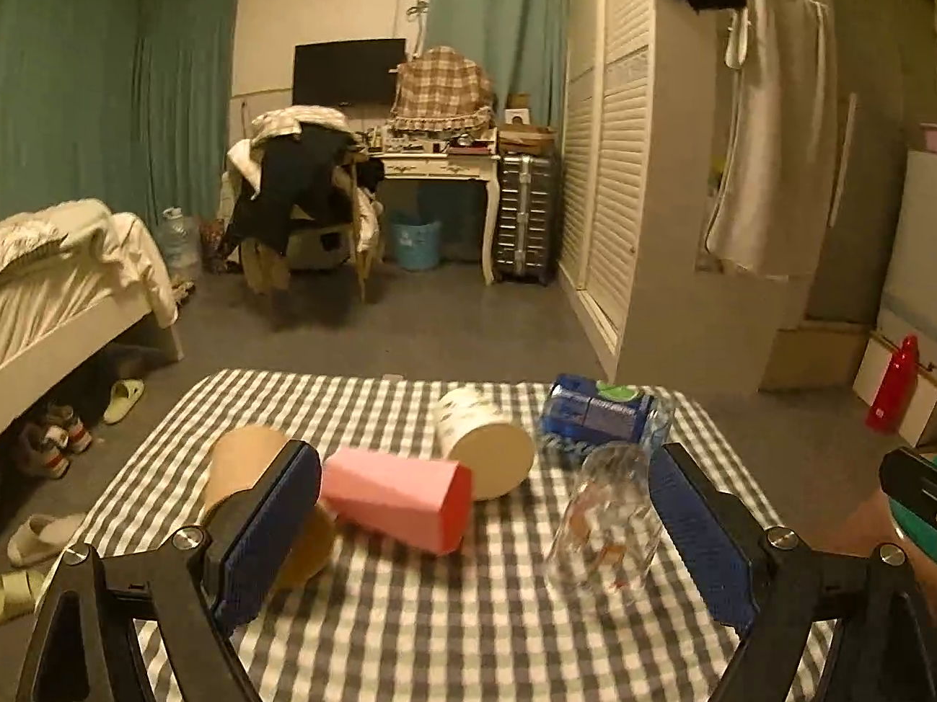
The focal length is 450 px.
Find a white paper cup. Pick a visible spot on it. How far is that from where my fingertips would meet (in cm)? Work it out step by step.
Where the fingertips would meet: at (481, 440), depth ≈ 13.1 cm
White paper cup: at (473, 434), depth ≈ 31.1 cm
Forward = object depth - fingertip depth = 31.1 - 13.1 = 18.0 cm
Right of the fingertips ≈ -0.6 cm
Down from the fingertips ≈ 4.4 cm
Total distance = sqrt(forward^2 + right^2 + down^2) = sqrt(18.0^2 + (-0.6)^2 + 4.4^2) = 18.5 cm
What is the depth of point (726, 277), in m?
1.273
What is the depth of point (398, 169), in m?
2.229
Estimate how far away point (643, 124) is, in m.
1.333
